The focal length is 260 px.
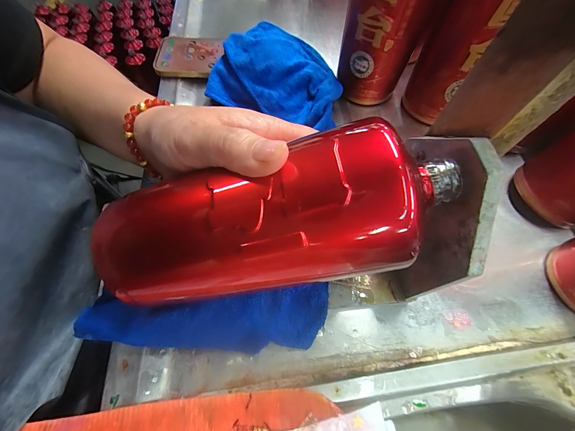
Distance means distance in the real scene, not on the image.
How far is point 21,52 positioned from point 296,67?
0.25 m

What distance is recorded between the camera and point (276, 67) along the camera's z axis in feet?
0.95

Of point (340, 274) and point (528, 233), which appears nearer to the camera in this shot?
point (340, 274)

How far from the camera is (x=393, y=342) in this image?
0.672 feet

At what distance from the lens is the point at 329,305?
0.21 meters

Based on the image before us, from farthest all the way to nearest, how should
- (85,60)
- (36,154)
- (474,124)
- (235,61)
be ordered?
(235,61) → (85,60) → (36,154) → (474,124)

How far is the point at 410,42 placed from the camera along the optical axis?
27.1cm

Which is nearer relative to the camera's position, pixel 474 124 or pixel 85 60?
pixel 474 124

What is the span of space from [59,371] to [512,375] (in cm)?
33.7

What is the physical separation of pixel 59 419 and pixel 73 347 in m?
0.05

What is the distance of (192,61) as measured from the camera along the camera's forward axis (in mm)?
331

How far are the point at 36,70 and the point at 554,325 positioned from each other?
1.619 ft

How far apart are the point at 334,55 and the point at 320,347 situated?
1.261ft

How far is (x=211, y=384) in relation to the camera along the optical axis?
0.625ft

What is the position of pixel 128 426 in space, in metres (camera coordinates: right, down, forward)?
(-0.106, 0.140, 0.170)

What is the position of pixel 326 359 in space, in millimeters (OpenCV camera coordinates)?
(30, 112, 199)

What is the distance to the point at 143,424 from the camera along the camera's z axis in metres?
0.17

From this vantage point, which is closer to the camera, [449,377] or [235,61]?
[449,377]

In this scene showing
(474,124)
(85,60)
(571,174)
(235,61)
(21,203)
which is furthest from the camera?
(235,61)

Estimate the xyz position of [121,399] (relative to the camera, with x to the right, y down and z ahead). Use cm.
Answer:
(-11.6, 12.8, 17.8)

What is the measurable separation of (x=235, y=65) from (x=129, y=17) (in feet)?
3.68

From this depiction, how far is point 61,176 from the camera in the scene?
201 millimetres

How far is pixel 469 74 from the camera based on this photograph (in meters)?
0.14
